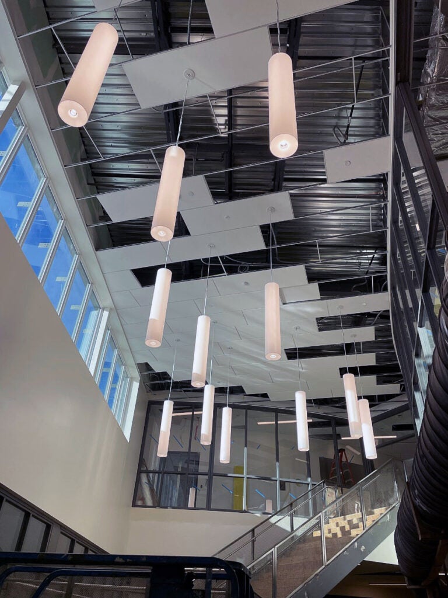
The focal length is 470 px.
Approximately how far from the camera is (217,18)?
18.5ft

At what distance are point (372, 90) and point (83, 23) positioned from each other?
461cm

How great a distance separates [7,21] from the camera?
6.14 metres

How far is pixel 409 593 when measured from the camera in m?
12.2

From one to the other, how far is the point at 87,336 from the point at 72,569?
9545 millimetres

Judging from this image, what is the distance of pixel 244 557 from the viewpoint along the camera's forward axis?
33.3 feet

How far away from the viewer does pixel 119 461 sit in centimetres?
1264

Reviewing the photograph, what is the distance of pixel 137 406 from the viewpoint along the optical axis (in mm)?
14680

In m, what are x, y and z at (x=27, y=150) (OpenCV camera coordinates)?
(-3.15, -2.37, 7.51)

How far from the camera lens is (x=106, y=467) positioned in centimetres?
1139

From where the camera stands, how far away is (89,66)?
384 centimetres

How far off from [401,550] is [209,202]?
625 centimetres

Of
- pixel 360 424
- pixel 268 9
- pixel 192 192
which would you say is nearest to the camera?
pixel 268 9

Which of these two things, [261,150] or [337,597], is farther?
[337,597]

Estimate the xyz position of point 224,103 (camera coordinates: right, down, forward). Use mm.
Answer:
(15, -3250, 7805)

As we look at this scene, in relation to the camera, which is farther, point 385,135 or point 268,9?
point 385,135

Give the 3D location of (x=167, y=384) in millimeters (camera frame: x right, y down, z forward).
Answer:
(-1967, 2987, 16375)

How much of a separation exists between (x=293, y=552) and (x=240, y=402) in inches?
310

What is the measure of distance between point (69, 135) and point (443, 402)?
7.42 m

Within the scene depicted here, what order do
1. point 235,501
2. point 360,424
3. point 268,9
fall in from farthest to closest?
1. point 235,501
2. point 360,424
3. point 268,9

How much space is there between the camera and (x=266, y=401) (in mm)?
16844

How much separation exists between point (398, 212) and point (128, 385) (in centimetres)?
987
